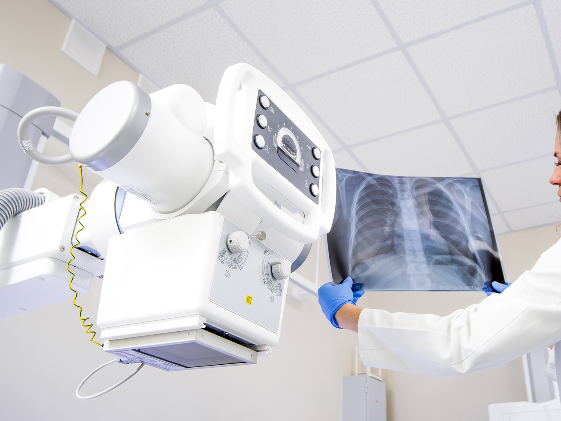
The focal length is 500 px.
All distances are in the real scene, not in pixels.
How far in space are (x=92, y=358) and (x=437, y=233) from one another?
1402 millimetres

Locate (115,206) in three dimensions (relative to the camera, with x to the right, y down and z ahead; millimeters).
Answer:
(-235, -6, 743)

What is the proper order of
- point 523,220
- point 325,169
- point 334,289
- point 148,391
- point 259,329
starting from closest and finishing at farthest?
1. point 259,329
2. point 325,169
3. point 334,289
4. point 148,391
5. point 523,220

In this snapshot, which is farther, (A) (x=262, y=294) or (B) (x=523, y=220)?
(B) (x=523, y=220)

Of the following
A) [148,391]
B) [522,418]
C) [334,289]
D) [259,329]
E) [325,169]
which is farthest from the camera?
[522,418]

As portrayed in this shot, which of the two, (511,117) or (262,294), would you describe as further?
(511,117)

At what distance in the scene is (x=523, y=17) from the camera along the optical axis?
206 cm

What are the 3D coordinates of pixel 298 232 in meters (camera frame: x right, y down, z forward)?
(0.02, 0.03, 0.65)

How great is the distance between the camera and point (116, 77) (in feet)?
8.09

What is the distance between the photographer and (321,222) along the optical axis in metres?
0.70

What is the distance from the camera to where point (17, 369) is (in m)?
1.73

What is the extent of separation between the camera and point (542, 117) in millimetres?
2580

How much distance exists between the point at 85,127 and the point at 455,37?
1986 millimetres

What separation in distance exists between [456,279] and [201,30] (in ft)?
5.40

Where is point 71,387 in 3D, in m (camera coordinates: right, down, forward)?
(-0.74, 0.64, 1.88)

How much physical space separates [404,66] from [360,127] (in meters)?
0.51

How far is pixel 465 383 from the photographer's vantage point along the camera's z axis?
11.3 feet

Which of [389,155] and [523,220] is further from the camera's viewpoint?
[523,220]

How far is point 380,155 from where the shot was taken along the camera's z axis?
303 centimetres

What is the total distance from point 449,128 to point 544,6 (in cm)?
85

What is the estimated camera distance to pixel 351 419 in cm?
329

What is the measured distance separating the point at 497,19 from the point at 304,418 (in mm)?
2401

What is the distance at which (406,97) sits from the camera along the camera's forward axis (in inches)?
100.0
